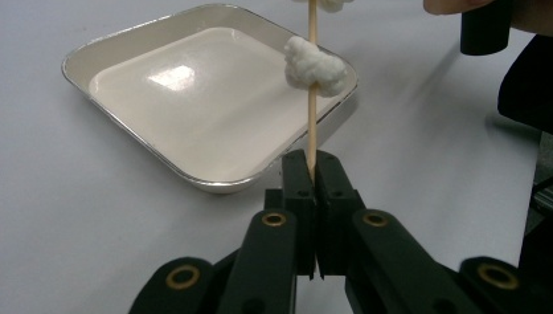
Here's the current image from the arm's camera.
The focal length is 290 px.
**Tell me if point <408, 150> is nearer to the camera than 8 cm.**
No

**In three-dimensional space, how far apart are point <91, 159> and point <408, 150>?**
19 cm

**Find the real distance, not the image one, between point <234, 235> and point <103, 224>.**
6 cm

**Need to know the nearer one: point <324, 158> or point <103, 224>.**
Point <324, 158>

